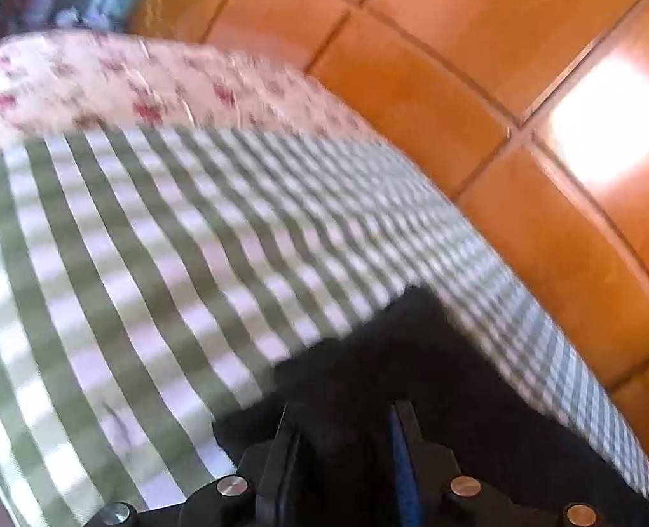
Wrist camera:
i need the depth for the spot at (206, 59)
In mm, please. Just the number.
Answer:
424
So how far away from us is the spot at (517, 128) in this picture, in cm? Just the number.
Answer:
49.0
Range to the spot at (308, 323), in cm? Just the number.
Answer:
22.6
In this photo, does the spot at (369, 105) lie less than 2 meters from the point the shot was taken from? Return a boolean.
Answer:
True
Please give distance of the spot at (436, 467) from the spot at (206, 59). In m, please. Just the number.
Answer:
0.490
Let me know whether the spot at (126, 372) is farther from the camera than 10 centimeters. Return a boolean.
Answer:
True
